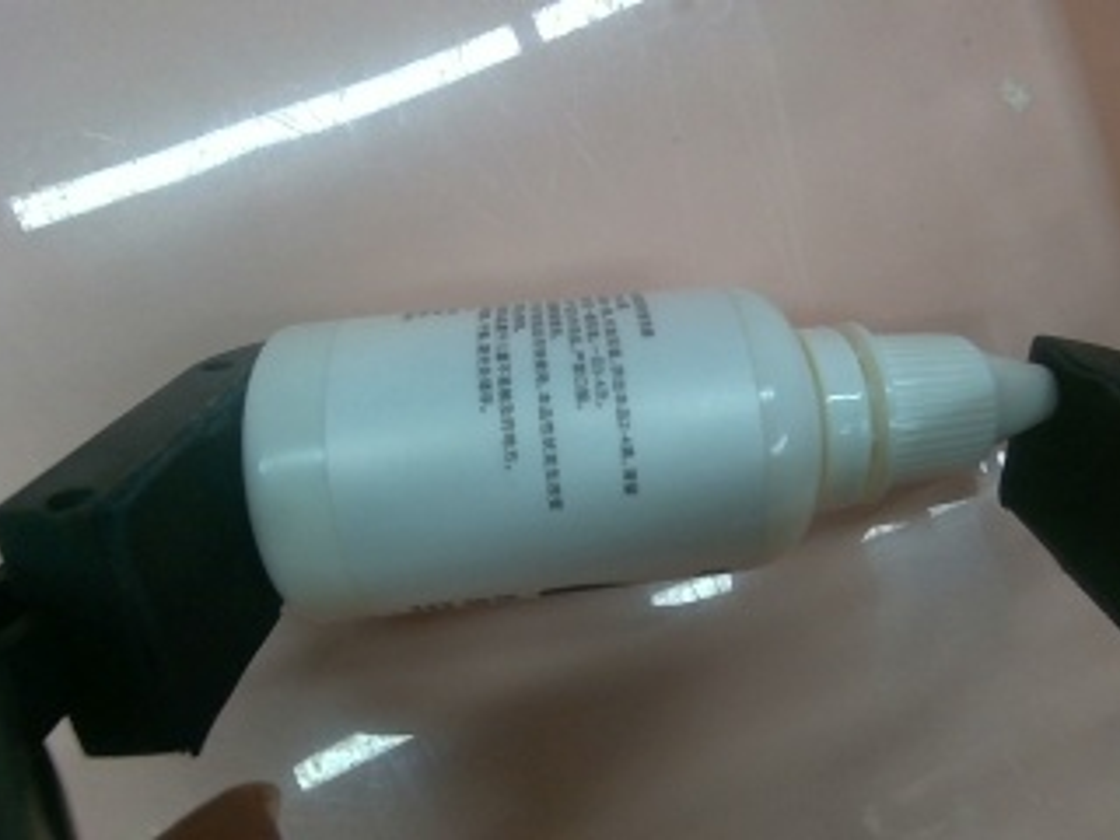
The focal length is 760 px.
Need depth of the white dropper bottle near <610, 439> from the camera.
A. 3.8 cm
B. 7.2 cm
B
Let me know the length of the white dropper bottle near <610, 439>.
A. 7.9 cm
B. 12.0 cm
A
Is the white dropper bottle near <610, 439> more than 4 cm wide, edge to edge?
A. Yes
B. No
B
